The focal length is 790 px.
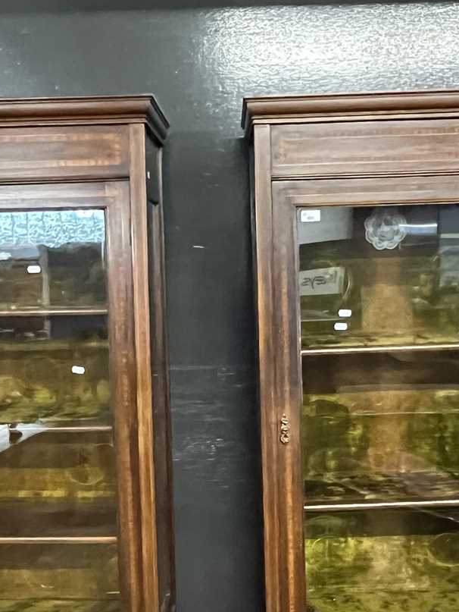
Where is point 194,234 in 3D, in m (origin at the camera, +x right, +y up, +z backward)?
(-0.10, 0.19, -2.24)

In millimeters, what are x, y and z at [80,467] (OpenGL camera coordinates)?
(-376, -406, -1959)

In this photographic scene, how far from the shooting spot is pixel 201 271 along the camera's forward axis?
2.24m

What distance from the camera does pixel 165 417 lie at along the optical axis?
7.00ft

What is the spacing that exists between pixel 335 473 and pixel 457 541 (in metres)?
0.39

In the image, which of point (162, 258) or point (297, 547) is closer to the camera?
point (297, 547)

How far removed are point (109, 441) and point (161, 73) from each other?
3.35ft

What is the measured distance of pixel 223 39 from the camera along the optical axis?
2245mm

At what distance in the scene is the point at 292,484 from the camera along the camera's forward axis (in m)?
1.81

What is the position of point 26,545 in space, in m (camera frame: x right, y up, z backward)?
(-0.53, -0.62, -2.01)

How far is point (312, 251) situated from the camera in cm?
187

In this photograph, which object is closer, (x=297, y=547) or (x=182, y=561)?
(x=297, y=547)

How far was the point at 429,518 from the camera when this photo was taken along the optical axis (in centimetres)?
205

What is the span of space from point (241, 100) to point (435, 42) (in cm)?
55

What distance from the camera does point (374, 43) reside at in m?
2.26

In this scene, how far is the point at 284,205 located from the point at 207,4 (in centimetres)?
74

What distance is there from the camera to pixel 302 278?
1870mm

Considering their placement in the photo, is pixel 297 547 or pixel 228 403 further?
pixel 228 403

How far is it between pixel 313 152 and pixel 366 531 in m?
0.99

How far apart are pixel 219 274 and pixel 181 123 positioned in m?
0.42

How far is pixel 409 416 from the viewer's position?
206 centimetres
